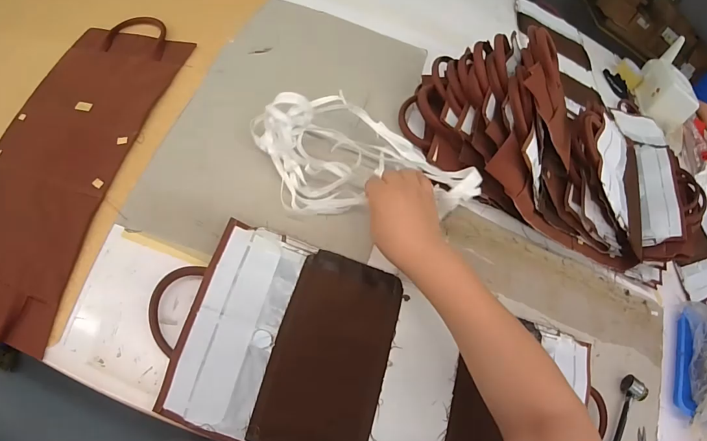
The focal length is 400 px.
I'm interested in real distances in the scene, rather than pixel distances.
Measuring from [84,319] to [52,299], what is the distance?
1.78 inches

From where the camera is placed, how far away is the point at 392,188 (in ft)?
1.416

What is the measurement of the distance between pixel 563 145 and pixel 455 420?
0.403m

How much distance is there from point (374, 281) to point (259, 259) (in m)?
0.136

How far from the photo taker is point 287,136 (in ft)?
1.547

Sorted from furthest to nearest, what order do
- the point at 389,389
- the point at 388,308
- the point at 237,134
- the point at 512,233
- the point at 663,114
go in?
the point at 663,114, the point at 512,233, the point at 237,134, the point at 388,308, the point at 389,389

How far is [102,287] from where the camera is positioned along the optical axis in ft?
1.253

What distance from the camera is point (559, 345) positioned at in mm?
483

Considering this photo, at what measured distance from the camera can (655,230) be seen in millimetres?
554

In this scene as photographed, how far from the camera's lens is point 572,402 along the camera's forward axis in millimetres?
281

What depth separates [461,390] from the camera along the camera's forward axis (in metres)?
0.427

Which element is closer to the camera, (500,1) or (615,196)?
(615,196)

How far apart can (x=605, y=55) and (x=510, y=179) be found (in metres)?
0.934

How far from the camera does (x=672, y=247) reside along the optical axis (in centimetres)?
53.2

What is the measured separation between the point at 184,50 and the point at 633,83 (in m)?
1.201

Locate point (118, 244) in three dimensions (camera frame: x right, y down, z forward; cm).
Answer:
(-27.2, 2.5, 40.7)

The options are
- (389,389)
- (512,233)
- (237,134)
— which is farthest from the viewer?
(512,233)

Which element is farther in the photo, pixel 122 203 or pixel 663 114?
pixel 663 114

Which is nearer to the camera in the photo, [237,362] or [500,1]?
[237,362]

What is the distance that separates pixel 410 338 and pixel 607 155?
0.452 m

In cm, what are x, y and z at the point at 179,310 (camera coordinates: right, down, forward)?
(-18.7, 9.6, 39.4)

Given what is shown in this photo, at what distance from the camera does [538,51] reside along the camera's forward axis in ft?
1.655

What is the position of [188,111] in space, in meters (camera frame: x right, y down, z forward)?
(-0.233, -0.156, 0.519)
